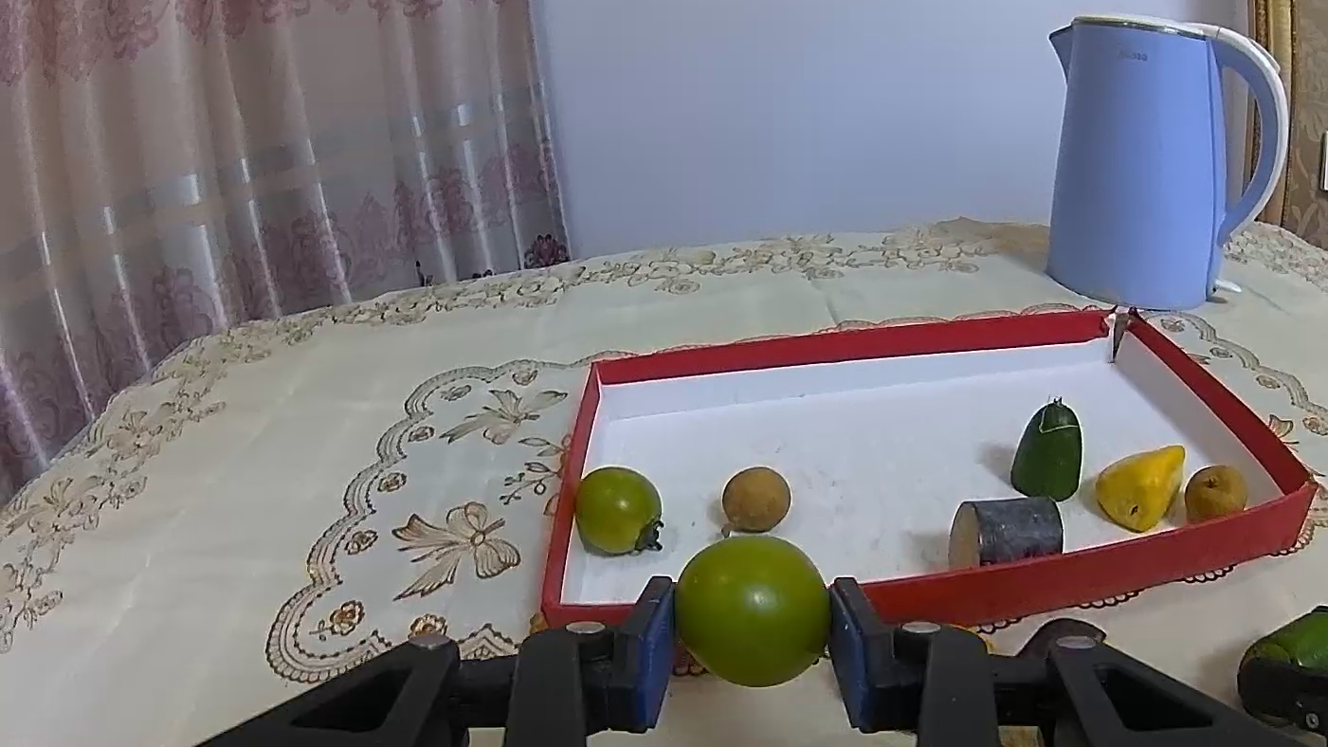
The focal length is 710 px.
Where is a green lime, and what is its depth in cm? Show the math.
Position in the image: (750, 599)
Endpoints: (752, 537), (752, 685)
Apparent span = 685 - 537 = 148 px
True span ≈ 3.0 cm
Depth = focal length * true span / apparent span = 710 * 3.0 / 148 = 14.4 cm
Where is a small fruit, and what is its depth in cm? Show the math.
Position in the image: (618, 510)
Endpoints: (618, 466), (618, 555)
Apparent span = 555 - 466 = 89 px
True span ≈ 3.5 cm
Depth = focal length * true span / apparent span = 710 * 3.5 / 89 = 27.9 cm
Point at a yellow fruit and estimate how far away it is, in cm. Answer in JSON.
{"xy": [1135, 488], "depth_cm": 26.7}
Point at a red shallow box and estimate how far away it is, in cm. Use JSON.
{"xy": [892, 424], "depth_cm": 36.1}
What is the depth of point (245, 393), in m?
0.470
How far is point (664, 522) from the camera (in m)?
0.304
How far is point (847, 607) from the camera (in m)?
0.124
